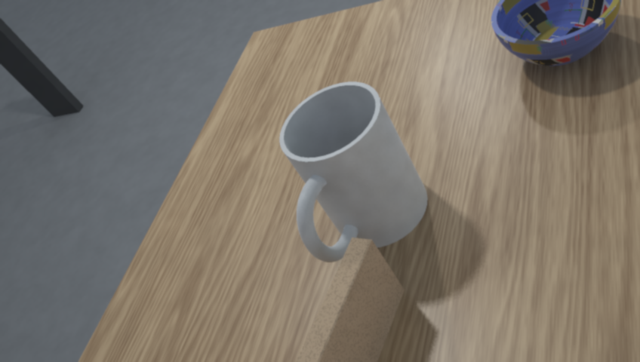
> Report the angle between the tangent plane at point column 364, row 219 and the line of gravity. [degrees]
0°.
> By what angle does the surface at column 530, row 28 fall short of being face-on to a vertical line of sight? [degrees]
50°.
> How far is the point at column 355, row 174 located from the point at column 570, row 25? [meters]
0.231 meters.
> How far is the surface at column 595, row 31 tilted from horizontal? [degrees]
82°.
